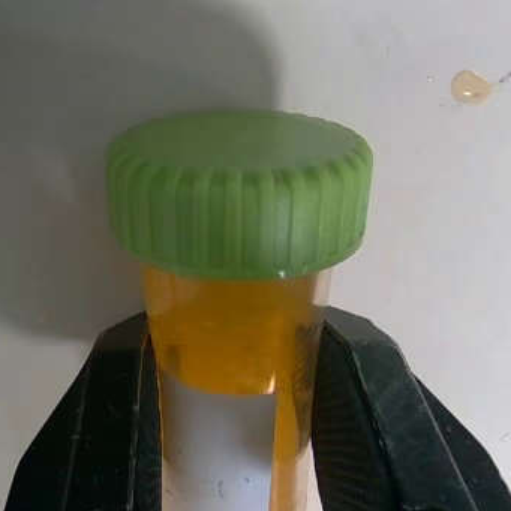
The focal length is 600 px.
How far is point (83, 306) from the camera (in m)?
0.105
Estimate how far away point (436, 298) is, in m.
0.118
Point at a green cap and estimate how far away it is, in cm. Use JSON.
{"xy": [221, 195], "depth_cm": 6.6}
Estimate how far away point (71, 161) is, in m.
0.094
